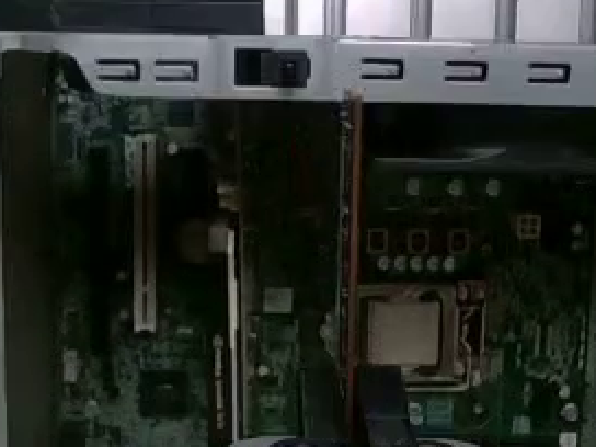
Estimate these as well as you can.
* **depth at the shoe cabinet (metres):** Not in this picture.
* **camera depth of pixel 485,402 (metres):** 0.412
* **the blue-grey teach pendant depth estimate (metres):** Can't see any blue-grey teach pendant.
* **camera range to the processor (metres):** 0.398
* **pixel 82,316 distance to camera (metres):** 0.395
